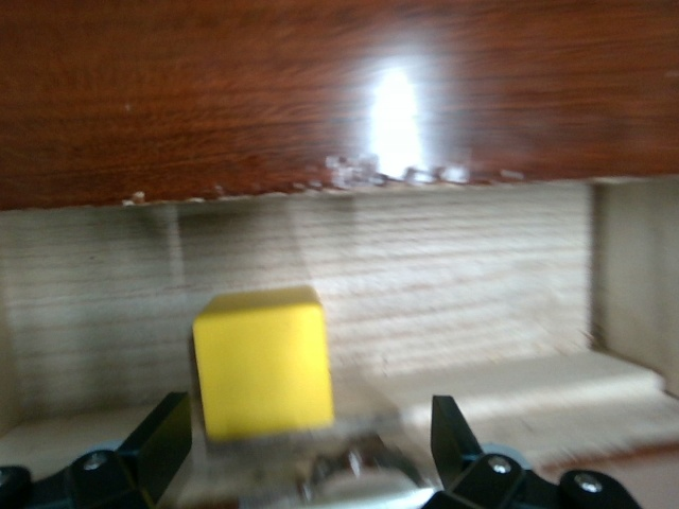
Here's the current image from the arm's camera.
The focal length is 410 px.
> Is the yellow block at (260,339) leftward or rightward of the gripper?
left
